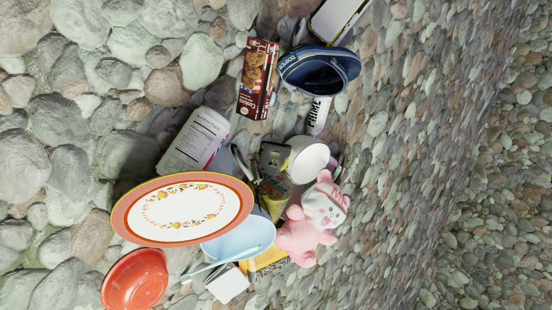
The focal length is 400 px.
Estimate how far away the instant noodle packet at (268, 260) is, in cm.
98.3
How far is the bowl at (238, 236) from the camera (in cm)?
80.1
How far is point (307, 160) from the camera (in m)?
0.873
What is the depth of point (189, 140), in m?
0.622
